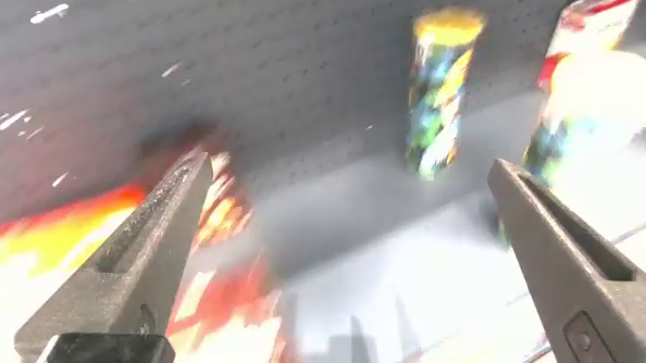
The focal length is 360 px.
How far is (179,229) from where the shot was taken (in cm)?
9.6

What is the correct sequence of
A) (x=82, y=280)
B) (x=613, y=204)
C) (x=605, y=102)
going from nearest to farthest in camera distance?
(x=82, y=280), (x=605, y=102), (x=613, y=204)

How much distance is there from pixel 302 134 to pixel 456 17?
220mm

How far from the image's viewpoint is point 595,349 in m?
0.072

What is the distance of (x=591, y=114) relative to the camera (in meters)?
0.266

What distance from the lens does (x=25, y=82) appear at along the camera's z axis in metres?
0.295

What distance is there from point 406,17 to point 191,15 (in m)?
0.250

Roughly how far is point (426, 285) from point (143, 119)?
340 mm

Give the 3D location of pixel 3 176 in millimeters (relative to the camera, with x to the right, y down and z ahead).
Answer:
(-293, -4, 328)

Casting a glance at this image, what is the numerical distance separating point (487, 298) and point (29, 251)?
0.462 m

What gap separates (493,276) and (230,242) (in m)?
0.309

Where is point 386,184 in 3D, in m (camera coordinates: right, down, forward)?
(0.089, 0.003, 0.505)

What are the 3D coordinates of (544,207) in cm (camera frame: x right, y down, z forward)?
(5.8, 0.7, 9.5)

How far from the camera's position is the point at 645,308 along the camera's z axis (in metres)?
0.068

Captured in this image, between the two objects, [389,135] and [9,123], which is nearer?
[9,123]

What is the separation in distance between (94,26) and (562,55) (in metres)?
0.639

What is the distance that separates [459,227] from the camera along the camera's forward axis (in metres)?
0.440

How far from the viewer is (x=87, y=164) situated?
35.7cm

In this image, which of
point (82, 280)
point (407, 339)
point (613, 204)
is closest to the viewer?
point (82, 280)

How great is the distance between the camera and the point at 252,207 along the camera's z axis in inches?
19.15

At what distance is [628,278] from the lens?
0.249ft

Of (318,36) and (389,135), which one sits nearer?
(318,36)
